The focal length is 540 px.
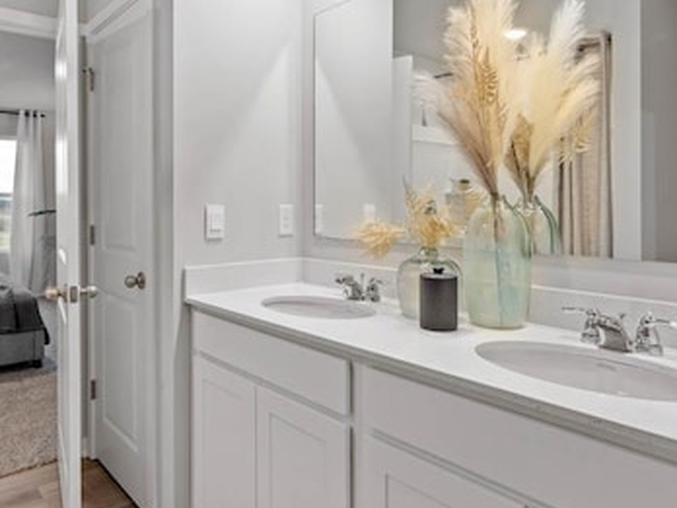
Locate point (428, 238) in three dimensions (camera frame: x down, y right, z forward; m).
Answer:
(-0.05, 0.25, 1.61)

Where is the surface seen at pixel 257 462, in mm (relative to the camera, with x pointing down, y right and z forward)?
(604, -244, 1557)

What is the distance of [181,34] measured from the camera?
177 centimetres

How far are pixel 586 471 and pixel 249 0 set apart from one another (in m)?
1.81

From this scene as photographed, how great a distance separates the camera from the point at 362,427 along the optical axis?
1.28 m

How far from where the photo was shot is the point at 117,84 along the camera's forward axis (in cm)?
212

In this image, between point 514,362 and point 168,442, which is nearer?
point 514,362

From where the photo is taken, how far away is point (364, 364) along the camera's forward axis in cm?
127

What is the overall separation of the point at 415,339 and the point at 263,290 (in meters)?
0.79

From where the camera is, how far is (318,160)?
213 centimetres

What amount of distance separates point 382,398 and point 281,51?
145 cm

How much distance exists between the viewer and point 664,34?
4.52 feet

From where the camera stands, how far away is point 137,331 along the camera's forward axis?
6.74ft

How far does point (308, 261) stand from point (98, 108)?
1.21 metres

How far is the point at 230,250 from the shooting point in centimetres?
196

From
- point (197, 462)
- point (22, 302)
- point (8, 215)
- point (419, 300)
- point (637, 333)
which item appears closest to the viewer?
point (637, 333)

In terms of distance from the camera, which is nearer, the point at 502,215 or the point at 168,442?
the point at 502,215

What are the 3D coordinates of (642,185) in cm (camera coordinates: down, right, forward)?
(-16, 71, 142)

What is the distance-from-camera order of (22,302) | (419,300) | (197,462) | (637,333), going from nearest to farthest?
(637,333)
(419,300)
(197,462)
(22,302)

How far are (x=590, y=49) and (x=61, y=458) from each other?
2.24 meters

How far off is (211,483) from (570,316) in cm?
120

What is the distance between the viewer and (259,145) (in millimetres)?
2039

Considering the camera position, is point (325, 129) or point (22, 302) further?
point (22, 302)
